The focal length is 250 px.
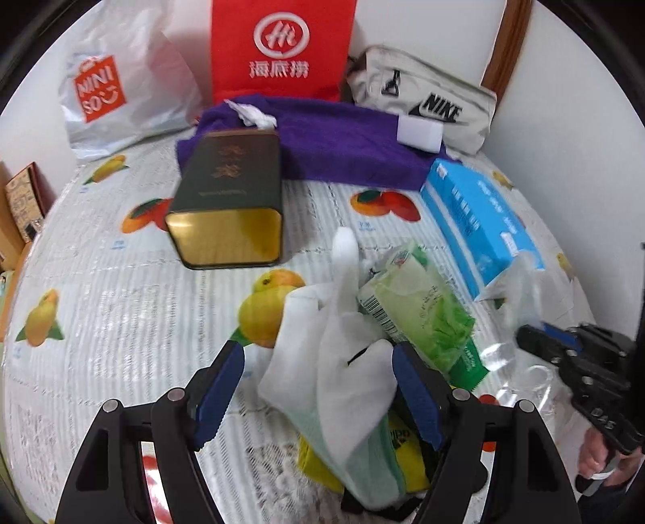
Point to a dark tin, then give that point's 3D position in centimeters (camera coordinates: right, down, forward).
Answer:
(229, 201), at (-5.5, -4.8, 14.1)

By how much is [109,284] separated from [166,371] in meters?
0.10

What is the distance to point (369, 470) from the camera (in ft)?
0.29

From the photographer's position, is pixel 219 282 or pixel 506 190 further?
pixel 506 190

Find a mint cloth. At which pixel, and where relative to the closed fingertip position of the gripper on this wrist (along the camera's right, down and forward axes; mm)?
(375, 471), offset (27, 57, -40)

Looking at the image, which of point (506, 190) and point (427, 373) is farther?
point (506, 190)

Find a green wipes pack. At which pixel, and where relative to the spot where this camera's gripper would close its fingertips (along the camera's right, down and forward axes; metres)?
(415, 306), offset (0.058, -0.019, 0.009)

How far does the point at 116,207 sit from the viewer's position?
206 millimetres

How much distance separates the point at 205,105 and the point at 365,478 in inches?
21.00

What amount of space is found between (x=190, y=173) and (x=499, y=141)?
0.81 m

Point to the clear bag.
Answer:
(520,322)

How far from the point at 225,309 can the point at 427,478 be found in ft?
0.57

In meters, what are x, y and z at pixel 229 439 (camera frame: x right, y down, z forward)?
(-0.054, 0.097, 0.121)

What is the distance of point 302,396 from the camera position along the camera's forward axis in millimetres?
117

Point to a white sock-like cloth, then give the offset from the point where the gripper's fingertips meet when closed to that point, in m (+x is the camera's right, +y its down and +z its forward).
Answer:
[342, 362], offset (0.013, 0.009, -0.006)

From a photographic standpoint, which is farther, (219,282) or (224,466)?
(219,282)

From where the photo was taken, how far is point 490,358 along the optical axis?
0.17 meters

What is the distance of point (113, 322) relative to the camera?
5.66 inches

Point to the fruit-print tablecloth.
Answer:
[100,322]

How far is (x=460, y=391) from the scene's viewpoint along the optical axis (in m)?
0.07

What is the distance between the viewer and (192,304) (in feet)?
0.55

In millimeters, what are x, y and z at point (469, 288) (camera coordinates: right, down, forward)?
(148, 8, 211)

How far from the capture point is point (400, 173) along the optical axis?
261 millimetres
